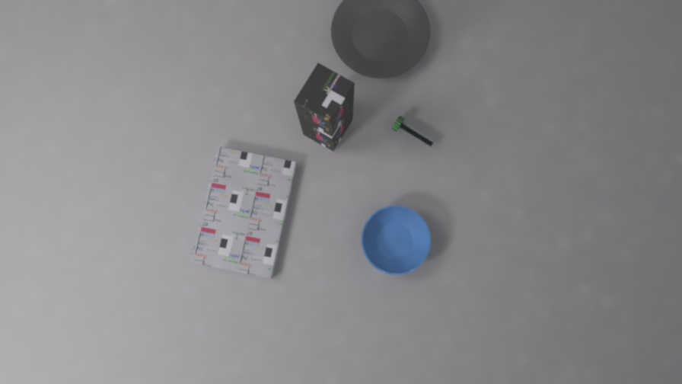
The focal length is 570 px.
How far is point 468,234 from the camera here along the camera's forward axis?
103.2cm

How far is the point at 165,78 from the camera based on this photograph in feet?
3.546

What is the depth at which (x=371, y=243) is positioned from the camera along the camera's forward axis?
1.019 meters

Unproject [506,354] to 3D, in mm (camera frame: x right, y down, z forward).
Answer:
(290, 285, 999)

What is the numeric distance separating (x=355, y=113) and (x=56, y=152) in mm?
560

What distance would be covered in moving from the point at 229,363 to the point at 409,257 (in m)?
0.368

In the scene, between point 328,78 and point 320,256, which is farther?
point 320,256

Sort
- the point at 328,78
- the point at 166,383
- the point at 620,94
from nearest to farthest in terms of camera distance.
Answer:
the point at 328,78
the point at 166,383
the point at 620,94

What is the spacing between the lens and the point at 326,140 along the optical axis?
3.256 feet

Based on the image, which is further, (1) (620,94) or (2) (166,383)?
(1) (620,94)

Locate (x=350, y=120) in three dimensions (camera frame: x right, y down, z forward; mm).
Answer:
(17, -131, 1039)

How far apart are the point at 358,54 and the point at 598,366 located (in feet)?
2.322

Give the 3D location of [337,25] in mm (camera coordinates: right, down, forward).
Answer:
(-6, -314, 1075)

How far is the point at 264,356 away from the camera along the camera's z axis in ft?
3.287

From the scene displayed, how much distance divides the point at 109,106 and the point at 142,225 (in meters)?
0.237

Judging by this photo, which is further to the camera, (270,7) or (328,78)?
(270,7)

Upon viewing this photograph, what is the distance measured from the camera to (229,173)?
3.385 feet

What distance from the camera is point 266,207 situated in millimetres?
1022

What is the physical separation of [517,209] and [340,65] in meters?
0.425

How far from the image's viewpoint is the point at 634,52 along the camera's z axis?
1.082 meters

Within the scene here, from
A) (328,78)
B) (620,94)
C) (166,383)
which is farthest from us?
(620,94)

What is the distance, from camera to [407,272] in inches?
38.89

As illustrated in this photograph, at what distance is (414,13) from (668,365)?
77.8cm
